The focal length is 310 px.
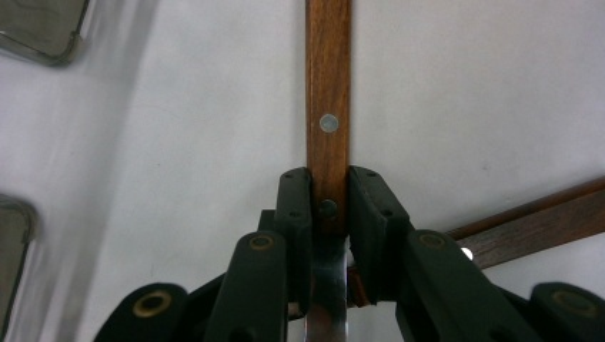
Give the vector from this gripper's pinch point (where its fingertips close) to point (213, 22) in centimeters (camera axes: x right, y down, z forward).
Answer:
(-4.3, -6.1, 0.1)

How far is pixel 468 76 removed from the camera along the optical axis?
0.354 feet

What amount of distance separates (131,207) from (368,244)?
0.289 feet

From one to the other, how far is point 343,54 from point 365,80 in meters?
0.027

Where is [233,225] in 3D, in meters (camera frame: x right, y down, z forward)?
(-0.024, 0.020, 0.111)

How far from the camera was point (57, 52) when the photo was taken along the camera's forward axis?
108 millimetres

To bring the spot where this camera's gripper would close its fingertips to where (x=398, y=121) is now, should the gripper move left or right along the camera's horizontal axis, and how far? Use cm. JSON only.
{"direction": "right", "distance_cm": 2.4}

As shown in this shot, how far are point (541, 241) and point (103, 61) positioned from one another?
164mm

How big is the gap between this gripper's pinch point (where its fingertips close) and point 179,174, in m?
0.055

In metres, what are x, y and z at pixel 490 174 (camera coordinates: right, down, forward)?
(0.066, 0.001, 0.107)

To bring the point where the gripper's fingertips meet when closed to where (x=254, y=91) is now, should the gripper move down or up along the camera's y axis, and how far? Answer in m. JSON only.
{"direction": "up", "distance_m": 0.035}

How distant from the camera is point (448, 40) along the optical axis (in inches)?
4.27

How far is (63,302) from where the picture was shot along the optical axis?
0.373 ft

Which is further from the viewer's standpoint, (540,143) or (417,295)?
(540,143)

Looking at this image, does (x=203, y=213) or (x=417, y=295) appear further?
(x=203, y=213)

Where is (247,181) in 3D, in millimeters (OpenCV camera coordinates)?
(-19, 4, 111)

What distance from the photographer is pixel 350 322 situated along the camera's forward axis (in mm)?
107

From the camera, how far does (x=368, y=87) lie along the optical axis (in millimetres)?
110

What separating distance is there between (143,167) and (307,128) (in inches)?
2.60

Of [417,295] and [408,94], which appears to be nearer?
[417,295]

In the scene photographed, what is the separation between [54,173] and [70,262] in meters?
0.034

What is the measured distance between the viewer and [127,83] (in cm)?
11.4

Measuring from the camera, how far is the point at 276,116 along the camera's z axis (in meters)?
0.111

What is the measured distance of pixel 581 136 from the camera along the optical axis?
0.106m

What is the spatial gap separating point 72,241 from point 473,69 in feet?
0.521
